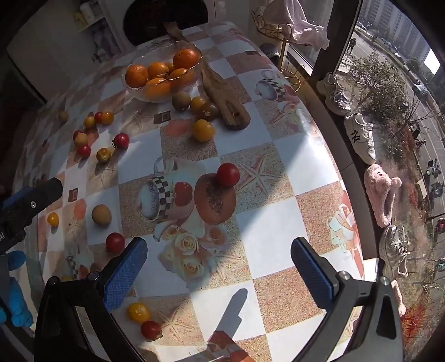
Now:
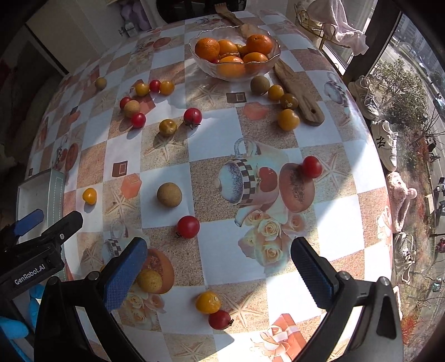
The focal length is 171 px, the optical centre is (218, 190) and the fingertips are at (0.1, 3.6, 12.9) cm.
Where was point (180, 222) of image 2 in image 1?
[107, 239]
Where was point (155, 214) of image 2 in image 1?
[95, 232]
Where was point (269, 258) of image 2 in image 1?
[189, 273]
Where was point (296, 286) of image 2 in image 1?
[222, 302]
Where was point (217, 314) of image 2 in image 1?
[147, 324]
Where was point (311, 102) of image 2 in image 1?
[236, 106]
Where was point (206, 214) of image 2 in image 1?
[130, 230]
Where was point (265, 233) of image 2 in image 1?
[182, 248]
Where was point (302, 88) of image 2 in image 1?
[228, 94]
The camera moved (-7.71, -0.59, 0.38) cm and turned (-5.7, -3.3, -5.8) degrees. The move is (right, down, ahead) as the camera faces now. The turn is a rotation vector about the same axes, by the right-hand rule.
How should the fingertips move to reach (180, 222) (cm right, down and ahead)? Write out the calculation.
In image 1: (107, 239)
Lens distortion: too large to triangulate
Depth ≈ 15.6 cm
Right of the camera ≈ -3.6 cm
Down from the camera ≈ 3.0 cm
Offset = (right, down, depth) - fingertips = (-3.6, 3.0, 15.6) - (0.1, 3.6, 12.9) = (-3.7, -0.6, 2.7) cm
Between the fingers? no
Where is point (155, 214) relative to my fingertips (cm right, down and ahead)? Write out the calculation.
In image 1: (95, 232)
Lens distortion: too large to triangulate
Depth ≈ 17.7 cm
Right of the camera ≈ -6.9 cm
Down from the camera ≈ 2.6 cm
Offset = (right, down, depth) - fingertips = (-6.9, 2.6, 17.7) - (0.1, 3.6, 12.9) = (-7.0, -1.0, 4.8) cm
Between the fingers? no
